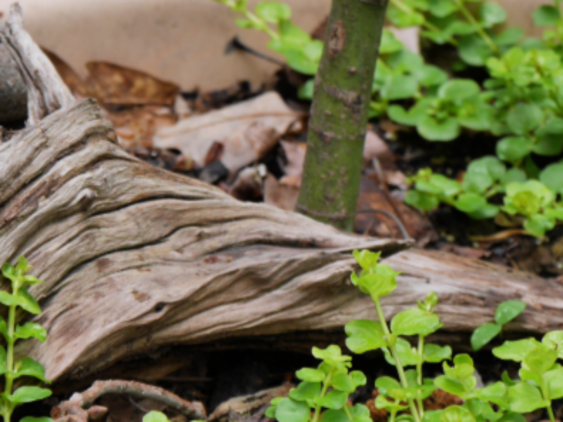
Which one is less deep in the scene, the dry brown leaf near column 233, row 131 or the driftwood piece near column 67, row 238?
The driftwood piece.
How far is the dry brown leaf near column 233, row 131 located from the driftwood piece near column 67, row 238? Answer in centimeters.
~15.3 centimeters.
